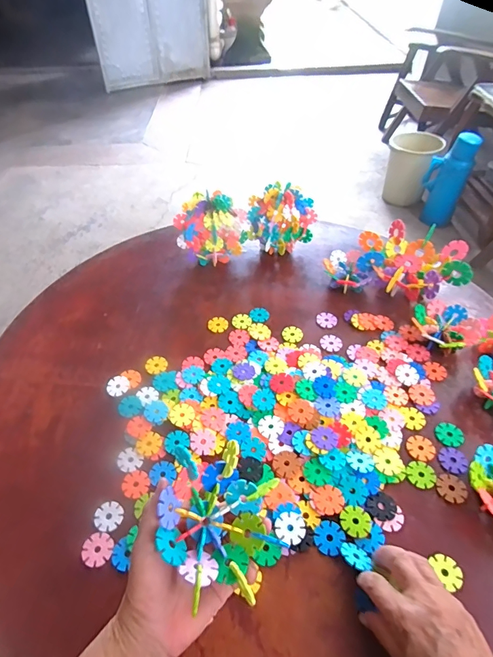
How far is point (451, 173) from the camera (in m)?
1.52
